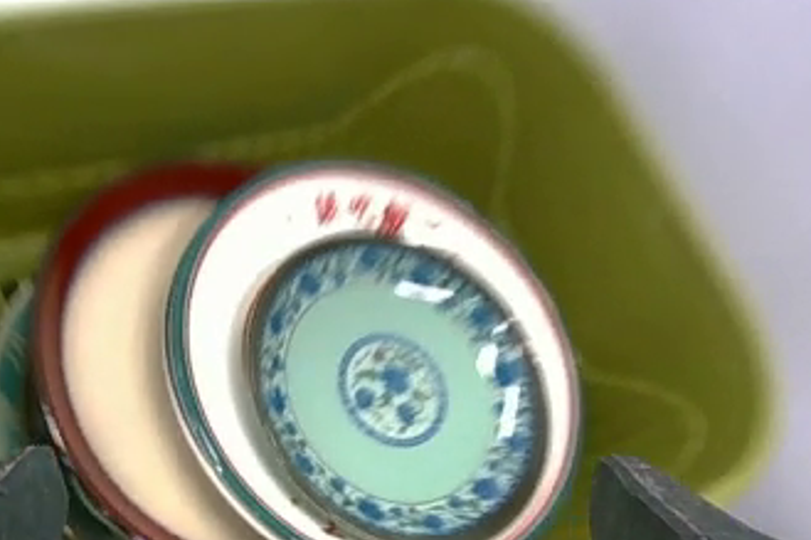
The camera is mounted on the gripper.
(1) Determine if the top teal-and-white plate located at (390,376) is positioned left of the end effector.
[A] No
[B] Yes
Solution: A
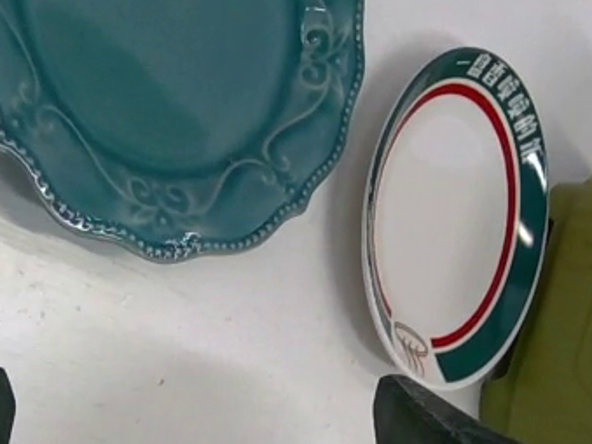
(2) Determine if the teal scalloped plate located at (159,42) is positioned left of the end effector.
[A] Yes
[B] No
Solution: A
